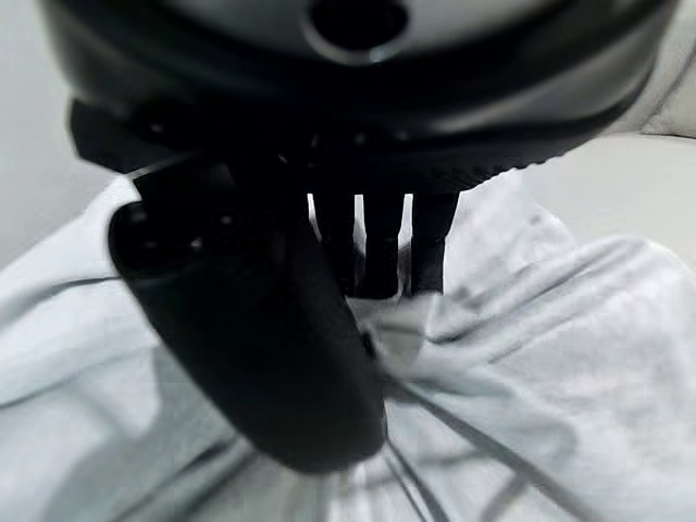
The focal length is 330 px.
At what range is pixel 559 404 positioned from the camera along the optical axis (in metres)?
0.095

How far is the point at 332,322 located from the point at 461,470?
6.1cm

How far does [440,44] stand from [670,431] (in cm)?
12.4

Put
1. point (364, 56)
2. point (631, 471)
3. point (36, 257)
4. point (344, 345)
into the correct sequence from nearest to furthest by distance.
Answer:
point (364, 56)
point (344, 345)
point (631, 471)
point (36, 257)

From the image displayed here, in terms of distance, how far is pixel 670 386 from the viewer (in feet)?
0.334

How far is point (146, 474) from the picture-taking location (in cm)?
8.1

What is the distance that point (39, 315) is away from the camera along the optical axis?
11.7cm

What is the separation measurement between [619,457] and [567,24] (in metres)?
0.106

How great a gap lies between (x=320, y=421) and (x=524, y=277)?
0.297 feet

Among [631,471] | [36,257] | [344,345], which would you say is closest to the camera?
[344,345]

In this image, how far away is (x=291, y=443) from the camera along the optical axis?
2.65 inches

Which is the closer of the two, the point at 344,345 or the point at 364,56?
the point at 364,56

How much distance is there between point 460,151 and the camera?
2.07 inches

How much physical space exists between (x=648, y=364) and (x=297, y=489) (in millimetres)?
115

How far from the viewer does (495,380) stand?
0.317 feet

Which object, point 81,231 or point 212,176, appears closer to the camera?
point 212,176

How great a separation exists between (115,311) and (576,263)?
16.6cm

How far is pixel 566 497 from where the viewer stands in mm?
85

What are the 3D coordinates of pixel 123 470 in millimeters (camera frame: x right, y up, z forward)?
(-55, -49, 80)

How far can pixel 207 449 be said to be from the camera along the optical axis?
84 millimetres

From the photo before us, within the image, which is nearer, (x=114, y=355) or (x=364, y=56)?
(x=364, y=56)

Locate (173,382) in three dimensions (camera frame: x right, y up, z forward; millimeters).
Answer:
(-51, -33, 97)

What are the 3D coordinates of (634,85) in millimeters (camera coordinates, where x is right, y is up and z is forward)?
(45, 29, 50)
